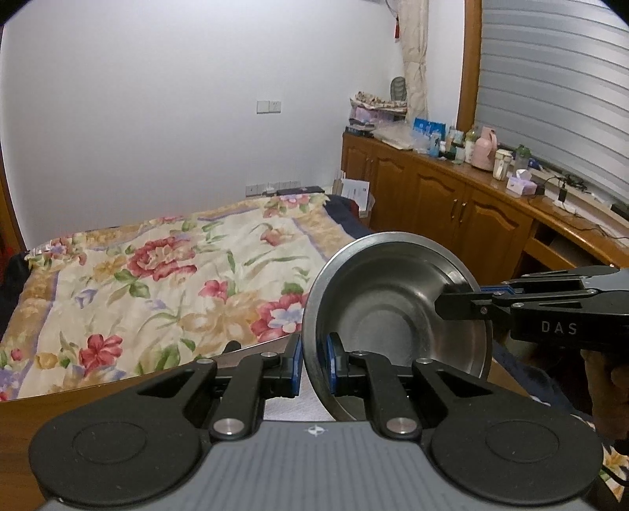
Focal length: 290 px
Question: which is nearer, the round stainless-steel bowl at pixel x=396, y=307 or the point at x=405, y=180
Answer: The round stainless-steel bowl at pixel x=396, y=307.

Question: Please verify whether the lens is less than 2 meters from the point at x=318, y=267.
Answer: Yes.

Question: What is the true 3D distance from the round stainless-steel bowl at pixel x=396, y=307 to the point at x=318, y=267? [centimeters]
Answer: About 75.3 centimeters.

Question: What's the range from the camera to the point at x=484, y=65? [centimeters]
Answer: About 125.0 centimeters.

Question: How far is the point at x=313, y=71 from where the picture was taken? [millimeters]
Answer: About 1704 millimeters.

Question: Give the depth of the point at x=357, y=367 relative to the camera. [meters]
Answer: About 0.109 meters.

